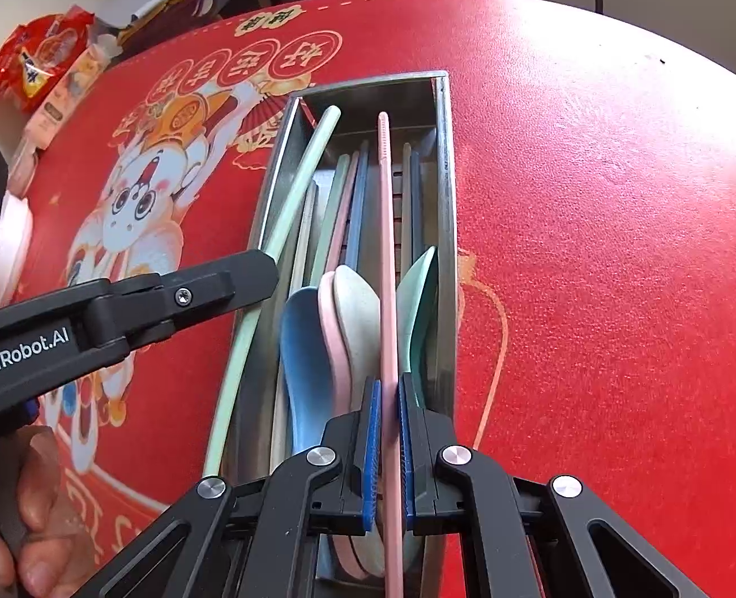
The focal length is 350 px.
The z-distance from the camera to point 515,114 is 7.6 in.
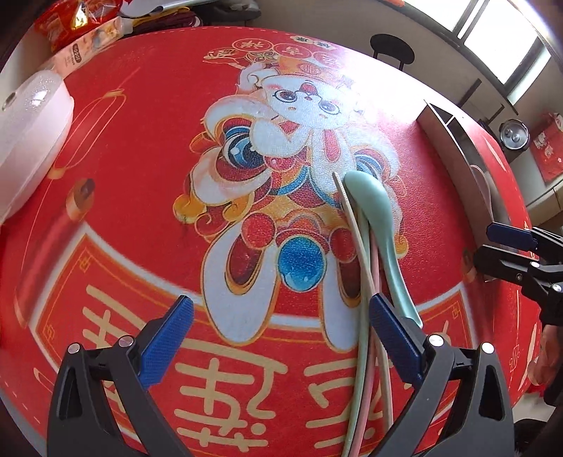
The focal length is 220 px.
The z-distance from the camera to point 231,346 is 4.8 in.
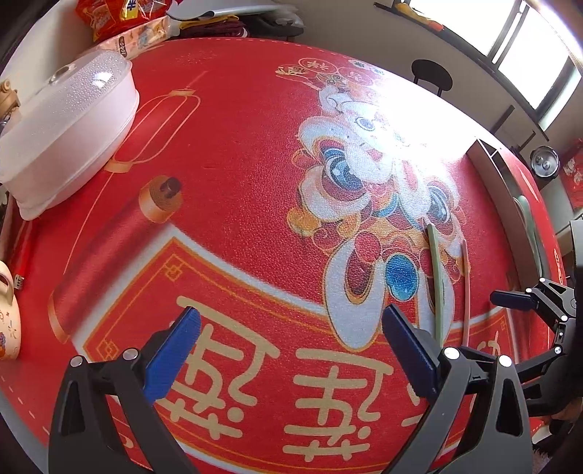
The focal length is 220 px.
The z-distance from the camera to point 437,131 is 11.4 in.
